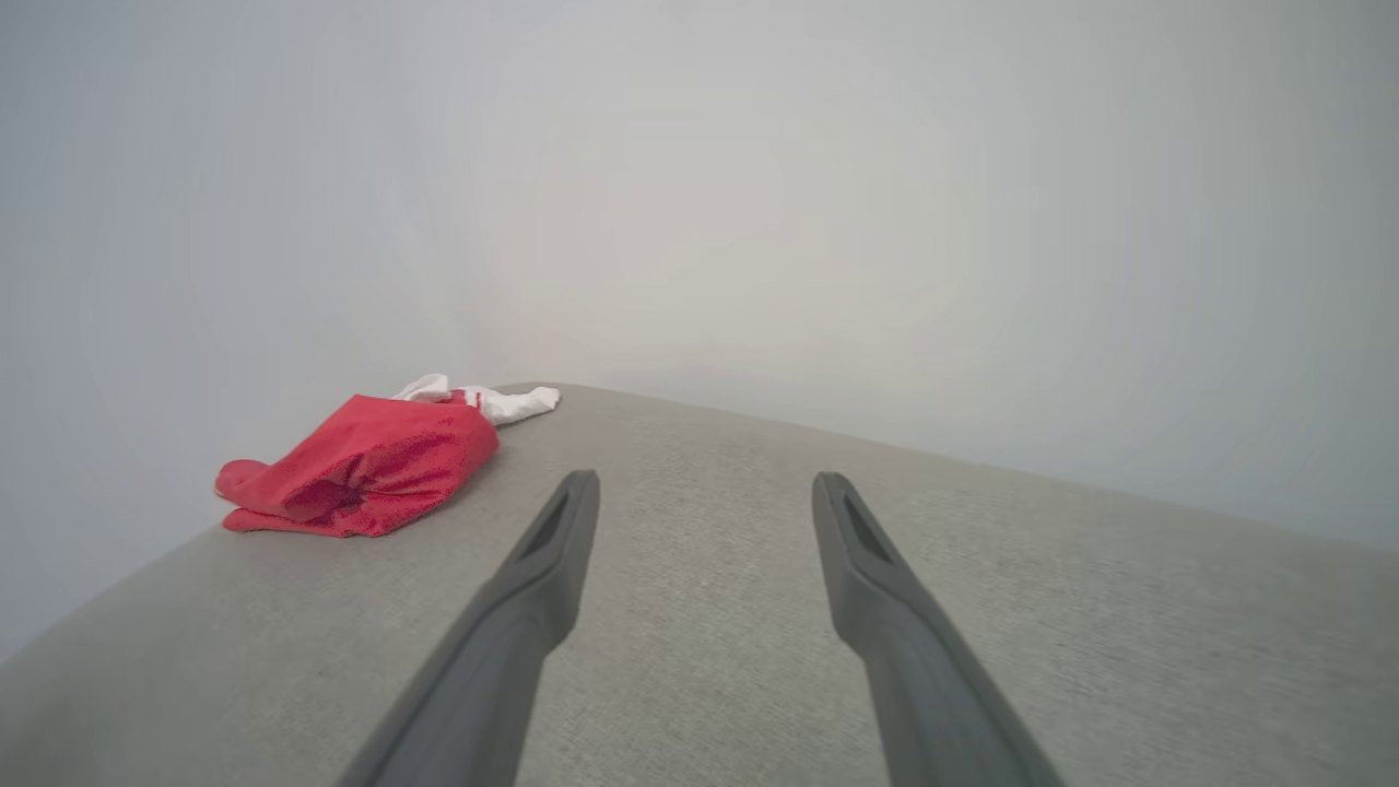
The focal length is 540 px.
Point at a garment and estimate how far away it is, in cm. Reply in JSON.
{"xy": [390, 455], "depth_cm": 34.5}
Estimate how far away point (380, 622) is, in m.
0.280
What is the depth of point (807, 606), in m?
0.245
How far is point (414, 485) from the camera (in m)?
0.355
